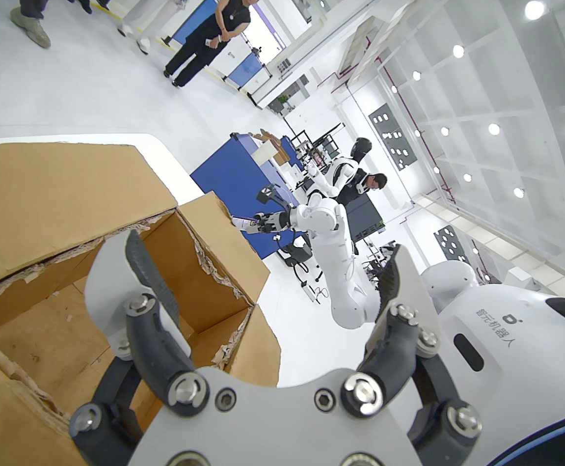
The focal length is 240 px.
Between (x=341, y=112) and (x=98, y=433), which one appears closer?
(x=98, y=433)

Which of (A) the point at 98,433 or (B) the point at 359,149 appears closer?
(A) the point at 98,433

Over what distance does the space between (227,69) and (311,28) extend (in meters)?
2.025

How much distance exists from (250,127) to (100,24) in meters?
2.713

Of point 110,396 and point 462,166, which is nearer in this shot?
point 110,396

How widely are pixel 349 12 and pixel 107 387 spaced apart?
632.4cm

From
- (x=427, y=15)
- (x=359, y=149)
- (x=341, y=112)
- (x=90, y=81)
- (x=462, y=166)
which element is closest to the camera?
(x=90, y=81)

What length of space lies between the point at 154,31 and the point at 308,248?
137.36 inches

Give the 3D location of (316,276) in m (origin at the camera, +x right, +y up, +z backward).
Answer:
(0.524, -0.669, -3.656)

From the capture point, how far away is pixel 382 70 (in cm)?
617.5

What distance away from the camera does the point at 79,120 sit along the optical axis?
1472mm

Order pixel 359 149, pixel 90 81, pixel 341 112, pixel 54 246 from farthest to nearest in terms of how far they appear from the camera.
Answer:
pixel 341 112 > pixel 359 149 > pixel 90 81 > pixel 54 246

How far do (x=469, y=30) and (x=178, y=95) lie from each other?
4265mm

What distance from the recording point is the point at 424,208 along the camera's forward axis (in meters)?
6.263

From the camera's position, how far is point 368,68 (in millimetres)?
6182

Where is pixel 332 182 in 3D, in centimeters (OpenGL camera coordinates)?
(53.0, 53.0, -250.6)

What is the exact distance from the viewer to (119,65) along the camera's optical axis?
2.264m

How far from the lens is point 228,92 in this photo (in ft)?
16.513

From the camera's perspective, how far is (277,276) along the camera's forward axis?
284.8 cm

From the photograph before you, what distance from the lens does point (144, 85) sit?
2481mm

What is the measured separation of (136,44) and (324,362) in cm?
465.9

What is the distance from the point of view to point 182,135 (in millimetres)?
2598

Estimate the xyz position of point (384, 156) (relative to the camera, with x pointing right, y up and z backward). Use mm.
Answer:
(2749, 2059, -6385)
